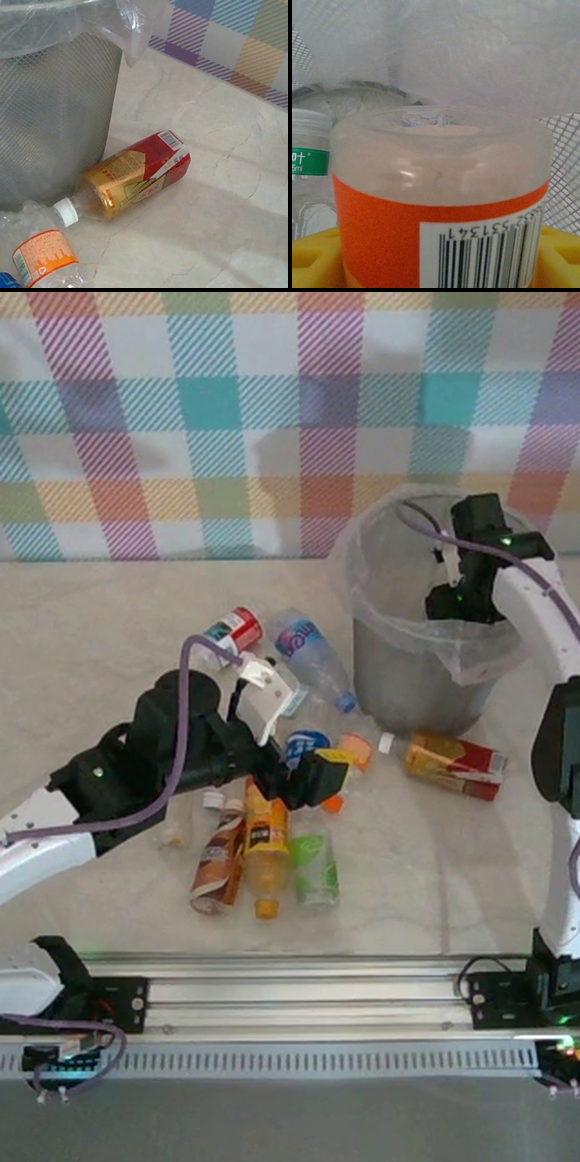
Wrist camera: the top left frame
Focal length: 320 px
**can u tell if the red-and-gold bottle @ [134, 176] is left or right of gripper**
left

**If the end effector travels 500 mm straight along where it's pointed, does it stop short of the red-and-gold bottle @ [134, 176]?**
No

